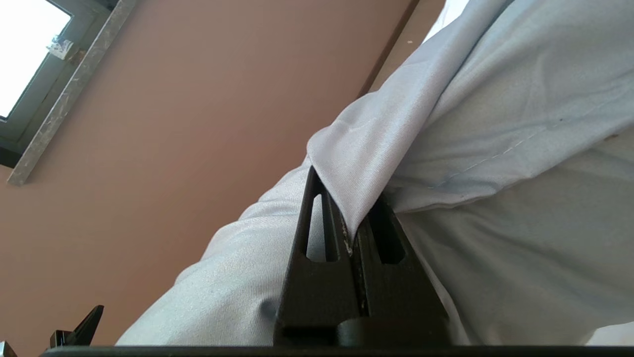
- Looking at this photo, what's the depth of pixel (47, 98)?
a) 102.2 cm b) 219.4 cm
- a) 102.2 cm
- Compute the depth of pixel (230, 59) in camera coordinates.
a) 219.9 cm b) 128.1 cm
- b) 128.1 cm
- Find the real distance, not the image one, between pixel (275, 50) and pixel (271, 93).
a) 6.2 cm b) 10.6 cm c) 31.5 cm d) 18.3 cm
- d) 18.3 cm
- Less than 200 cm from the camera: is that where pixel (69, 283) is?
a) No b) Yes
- b) Yes
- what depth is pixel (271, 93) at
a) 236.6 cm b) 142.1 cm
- b) 142.1 cm
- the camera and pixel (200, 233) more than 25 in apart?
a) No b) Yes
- b) Yes
